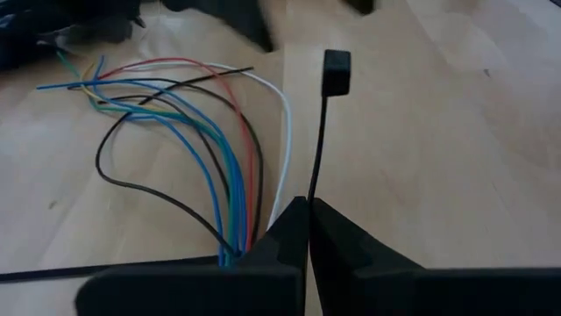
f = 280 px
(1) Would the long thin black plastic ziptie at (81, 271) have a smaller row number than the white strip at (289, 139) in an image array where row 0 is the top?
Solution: no
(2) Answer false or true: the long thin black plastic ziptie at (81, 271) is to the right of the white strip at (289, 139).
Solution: false
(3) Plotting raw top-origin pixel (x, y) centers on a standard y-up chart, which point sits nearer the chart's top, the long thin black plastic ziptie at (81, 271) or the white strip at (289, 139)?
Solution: the long thin black plastic ziptie
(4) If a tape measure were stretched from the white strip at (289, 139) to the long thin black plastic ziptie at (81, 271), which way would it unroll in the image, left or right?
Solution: left
